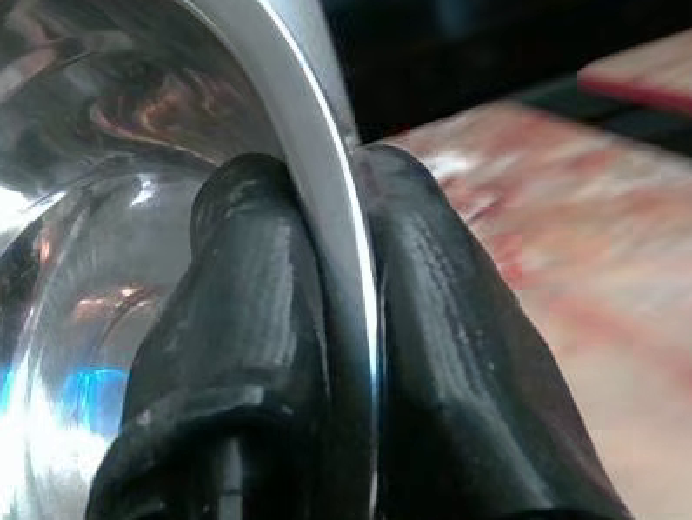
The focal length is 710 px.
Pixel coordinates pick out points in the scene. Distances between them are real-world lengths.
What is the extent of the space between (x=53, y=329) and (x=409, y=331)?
0.362ft

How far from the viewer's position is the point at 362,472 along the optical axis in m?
0.06

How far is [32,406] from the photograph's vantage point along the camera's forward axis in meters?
0.15

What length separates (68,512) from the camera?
140 millimetres

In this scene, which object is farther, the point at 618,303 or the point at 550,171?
the point at 550,171

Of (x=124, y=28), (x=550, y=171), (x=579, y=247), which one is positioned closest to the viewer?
(x=124, y=28)

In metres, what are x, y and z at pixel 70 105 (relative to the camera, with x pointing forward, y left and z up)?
(0.134, 0.054, 0.030)

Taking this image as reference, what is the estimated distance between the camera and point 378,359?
6.3 centimetres

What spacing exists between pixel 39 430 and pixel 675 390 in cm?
25.9

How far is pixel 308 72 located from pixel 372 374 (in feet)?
0.11

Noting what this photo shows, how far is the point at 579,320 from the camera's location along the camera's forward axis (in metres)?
0.38

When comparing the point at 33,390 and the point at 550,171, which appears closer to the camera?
the point at 33,390

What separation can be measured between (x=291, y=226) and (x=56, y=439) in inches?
4.06

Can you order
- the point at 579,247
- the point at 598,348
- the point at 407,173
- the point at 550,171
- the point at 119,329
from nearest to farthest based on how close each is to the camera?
the point at 407,173 < the point at 119,329 < the point at 598,348 < the point at 579,247 < the point at 550,171

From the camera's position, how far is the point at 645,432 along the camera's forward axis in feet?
0.94

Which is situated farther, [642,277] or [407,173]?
[642,277]

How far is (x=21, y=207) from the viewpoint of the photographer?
0.470 feet

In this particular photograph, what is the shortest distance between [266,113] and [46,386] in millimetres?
98

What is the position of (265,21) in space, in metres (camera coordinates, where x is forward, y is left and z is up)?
(0.079, 0.009, 0.027)

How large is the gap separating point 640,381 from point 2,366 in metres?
0.27

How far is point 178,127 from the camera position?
12.7 cm

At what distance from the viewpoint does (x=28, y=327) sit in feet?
0.48

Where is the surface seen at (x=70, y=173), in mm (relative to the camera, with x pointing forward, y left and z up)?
(142, 57, 18)
